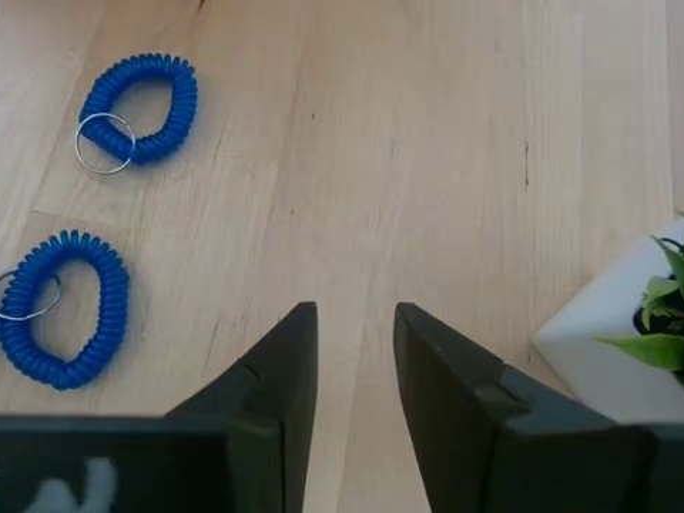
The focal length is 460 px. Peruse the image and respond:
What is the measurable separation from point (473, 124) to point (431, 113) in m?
0.021

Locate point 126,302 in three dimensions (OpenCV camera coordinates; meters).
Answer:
(-0.082, 0.018, 0.170)

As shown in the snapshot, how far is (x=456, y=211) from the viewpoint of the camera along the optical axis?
0.212 meters

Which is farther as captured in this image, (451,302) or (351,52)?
(351,52)

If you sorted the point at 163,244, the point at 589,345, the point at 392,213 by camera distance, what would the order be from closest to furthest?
the point at 589,345, the point at 163,244, the point at 392,213

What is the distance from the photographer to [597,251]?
219 millimetres

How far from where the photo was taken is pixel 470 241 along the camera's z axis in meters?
0.209

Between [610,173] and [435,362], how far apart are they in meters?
0.199

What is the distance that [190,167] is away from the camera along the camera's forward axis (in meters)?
0.194

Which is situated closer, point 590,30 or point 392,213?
point 392,213

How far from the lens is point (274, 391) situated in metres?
0.065

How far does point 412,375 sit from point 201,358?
0.108m

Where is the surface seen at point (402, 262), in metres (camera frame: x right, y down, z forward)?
(0.025, 0.003, 0.200)

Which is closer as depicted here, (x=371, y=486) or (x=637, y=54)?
(x=371, y=486)

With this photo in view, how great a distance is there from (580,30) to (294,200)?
0.607 ft

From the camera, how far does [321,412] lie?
17.8 cm

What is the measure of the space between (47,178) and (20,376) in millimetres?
79

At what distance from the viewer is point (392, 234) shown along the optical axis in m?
0.203

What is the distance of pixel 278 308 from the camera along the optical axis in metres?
0.185

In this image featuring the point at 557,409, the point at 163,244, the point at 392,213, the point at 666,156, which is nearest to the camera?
the point at 557,409

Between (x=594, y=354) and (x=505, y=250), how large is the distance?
0.206 ft

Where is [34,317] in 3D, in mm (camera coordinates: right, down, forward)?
(-116, 23, 166)

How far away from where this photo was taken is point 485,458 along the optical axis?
0.063m
